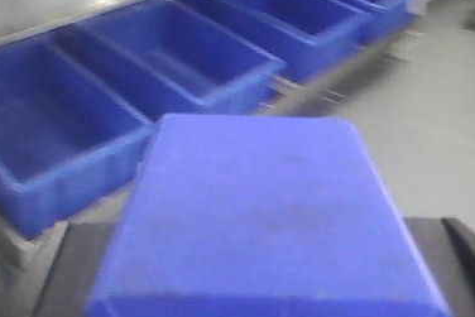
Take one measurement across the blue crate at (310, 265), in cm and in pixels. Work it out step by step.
Real size ≈ 4.0 cm
Endpoints: (101, 265), (425, 265)
Apparent size = 425 - 101 = 324 px
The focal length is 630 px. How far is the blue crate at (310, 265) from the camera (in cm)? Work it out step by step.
Depth = focal length * real size / apparent size = 630 * 4.0 / 324 = 7.8 cm
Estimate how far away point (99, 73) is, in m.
1.766
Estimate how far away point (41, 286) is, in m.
0.092
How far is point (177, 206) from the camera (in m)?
0.091
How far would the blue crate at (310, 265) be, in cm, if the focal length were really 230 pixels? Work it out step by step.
Depth = focal length * real size / apparent size = 230 * 4.0 / 324 = 2.8 cm
